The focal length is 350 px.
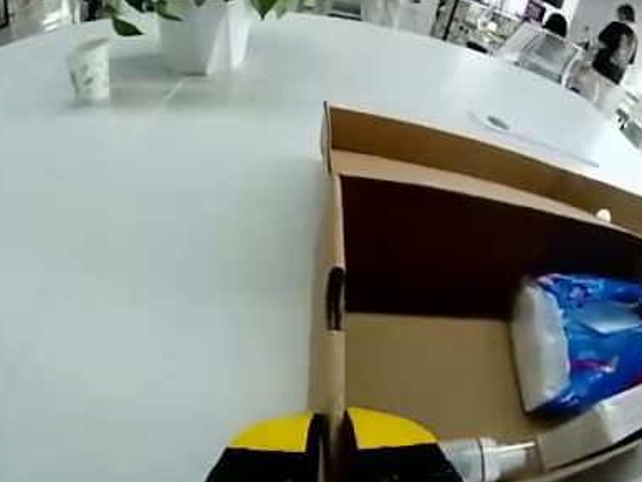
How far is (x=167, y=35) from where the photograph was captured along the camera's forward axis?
414mm

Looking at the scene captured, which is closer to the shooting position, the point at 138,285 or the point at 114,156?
the point at 138,285

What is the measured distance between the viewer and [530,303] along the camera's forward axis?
0.683ft

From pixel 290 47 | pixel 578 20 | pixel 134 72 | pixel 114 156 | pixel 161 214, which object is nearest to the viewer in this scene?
pixel 161 214

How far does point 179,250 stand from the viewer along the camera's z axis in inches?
9.64

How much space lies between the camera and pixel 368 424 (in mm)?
92

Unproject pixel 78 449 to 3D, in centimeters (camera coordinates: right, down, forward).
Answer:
(-14.2, 11.7, 13.8)

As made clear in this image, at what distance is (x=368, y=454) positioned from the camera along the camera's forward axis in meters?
0.08

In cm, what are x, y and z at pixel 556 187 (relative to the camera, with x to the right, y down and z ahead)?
(27.5, -6.5, 33.9)

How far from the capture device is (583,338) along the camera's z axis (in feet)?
0.57

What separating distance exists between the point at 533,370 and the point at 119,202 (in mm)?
347

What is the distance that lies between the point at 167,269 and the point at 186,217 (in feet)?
0.17

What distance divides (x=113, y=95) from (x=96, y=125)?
9.0cm

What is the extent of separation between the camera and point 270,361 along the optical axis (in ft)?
0.65

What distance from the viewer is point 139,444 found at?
0.15 metres

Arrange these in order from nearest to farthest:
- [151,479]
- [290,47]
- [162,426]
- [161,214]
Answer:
[151,479]
[162,426]
[161,214]
[290,47]

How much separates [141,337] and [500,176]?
0.36 meters

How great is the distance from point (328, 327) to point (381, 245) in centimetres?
8.8

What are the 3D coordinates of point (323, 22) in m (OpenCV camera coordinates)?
(0.002, -0.588, 0.809)

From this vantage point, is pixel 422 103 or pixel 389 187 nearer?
pixel 389 187

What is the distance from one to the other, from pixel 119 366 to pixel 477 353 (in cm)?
23.4

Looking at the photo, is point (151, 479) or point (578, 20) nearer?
point (151, 479)

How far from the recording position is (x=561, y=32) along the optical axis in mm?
2137
